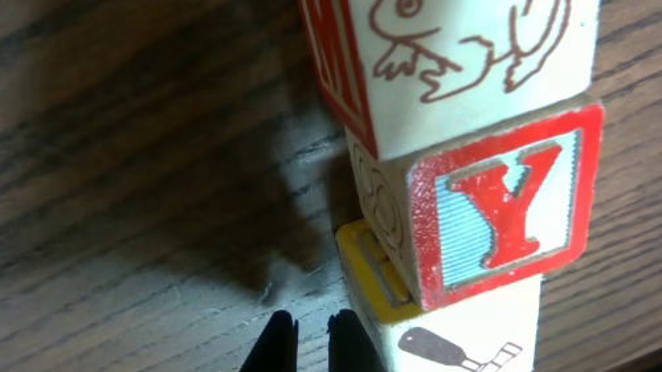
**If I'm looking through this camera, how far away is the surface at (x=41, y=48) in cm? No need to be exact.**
6

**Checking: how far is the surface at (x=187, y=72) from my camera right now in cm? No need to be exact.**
7

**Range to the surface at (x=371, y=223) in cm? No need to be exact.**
9

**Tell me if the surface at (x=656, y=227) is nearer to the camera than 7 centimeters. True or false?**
False

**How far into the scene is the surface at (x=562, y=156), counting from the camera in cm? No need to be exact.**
6

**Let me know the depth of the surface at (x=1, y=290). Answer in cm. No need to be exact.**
8

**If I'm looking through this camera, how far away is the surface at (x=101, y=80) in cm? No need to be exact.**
7

